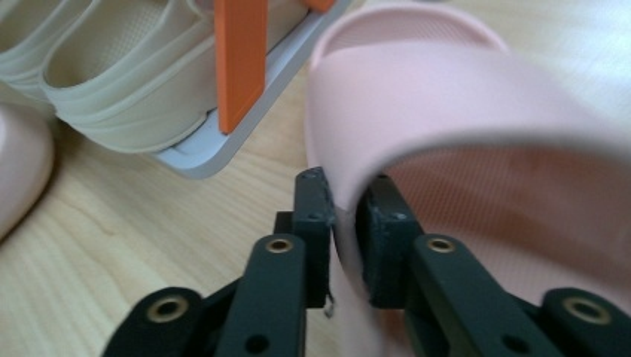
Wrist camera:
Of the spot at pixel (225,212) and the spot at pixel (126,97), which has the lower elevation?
The spot at pixel (225,212).

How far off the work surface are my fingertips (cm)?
4.6 centimetres.

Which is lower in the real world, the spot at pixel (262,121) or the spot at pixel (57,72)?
The spot at pixel (262,121).

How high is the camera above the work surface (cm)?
14.7 centimetres.

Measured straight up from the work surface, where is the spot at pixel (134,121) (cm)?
4.0 centimetres.

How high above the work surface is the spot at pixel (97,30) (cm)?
5.8 centimetres.

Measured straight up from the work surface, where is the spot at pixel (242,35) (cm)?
5.0 centimetres.

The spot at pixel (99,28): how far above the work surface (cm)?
5.8 centimetres.

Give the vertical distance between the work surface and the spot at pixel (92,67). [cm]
4.9 centimetres.

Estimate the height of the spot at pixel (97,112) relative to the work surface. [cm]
5.2 centimetres.

